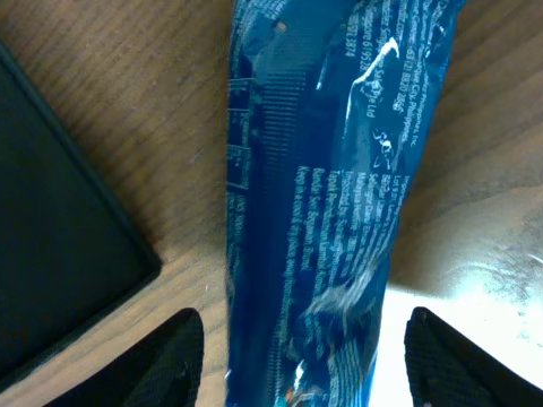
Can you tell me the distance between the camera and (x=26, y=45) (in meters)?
0.13

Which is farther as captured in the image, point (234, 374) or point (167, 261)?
point (167, 261)

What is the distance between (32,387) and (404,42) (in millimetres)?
198

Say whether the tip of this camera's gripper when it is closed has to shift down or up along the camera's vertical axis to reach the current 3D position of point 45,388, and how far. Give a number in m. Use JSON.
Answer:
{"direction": "down", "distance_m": 0.046}

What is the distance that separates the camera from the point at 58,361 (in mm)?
160

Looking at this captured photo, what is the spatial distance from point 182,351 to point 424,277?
0.07 metres

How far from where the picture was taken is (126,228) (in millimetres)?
124

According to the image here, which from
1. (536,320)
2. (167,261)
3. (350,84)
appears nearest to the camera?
(350,84)

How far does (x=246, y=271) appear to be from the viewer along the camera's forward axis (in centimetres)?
8.2

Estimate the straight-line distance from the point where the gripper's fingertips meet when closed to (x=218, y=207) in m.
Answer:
0.05

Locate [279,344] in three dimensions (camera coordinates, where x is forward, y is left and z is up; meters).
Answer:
(0.082, -0.002, -0.031)

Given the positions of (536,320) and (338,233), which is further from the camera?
(536,320)

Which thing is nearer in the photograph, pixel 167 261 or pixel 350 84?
pixel 350 84

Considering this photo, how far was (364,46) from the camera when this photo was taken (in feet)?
0.23

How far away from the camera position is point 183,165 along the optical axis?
0.406ft

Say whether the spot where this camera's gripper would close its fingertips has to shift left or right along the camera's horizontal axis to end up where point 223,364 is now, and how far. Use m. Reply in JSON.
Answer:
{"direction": "left", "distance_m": 0.025}

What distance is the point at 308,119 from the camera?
0.235 feet

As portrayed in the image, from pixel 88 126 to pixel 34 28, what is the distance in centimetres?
3.6

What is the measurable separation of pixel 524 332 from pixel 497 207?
0.130ft

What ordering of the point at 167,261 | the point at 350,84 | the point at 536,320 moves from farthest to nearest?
the point at 167,261 > the point at 536,320 > the point at 350,84

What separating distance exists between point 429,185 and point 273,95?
0.185ft

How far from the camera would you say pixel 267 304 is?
81 mm

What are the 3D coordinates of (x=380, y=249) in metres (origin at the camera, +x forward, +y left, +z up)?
(0.086, -0.026, -0.011)

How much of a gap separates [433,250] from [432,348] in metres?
0.04

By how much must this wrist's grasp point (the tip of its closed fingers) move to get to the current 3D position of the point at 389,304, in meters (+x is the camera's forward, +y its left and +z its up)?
(0.019, -0.030, 0.002)

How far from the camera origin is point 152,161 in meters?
0.13

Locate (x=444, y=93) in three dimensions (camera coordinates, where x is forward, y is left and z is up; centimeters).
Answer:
(9.6, -4.7, 3.0)
